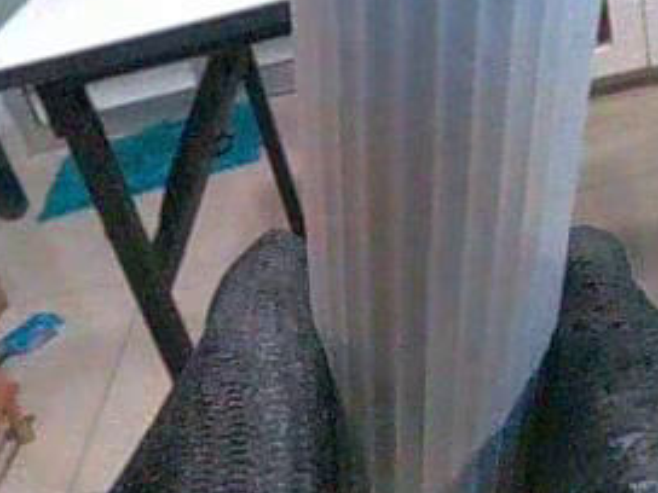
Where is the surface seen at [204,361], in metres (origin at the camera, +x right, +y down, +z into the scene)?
(-0.010, 0.009, 0.079)

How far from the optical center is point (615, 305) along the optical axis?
0.077 metres

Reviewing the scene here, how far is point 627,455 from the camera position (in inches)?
2.54

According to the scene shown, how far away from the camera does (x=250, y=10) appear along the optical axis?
69.9cm

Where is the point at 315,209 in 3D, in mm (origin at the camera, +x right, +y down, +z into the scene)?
(-1, -3, 74)

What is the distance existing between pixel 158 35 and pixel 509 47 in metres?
0.684

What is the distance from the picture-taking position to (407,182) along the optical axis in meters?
0.066

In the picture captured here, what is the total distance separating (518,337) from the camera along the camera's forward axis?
2.90 inches

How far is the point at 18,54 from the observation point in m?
0.750

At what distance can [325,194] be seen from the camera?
7.1cm

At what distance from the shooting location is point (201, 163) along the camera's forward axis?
97.5 centimetres

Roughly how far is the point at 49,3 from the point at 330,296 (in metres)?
0.829

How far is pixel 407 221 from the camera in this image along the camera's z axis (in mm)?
68

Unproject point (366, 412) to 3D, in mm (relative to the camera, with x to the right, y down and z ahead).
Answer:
(3, 13, 81)
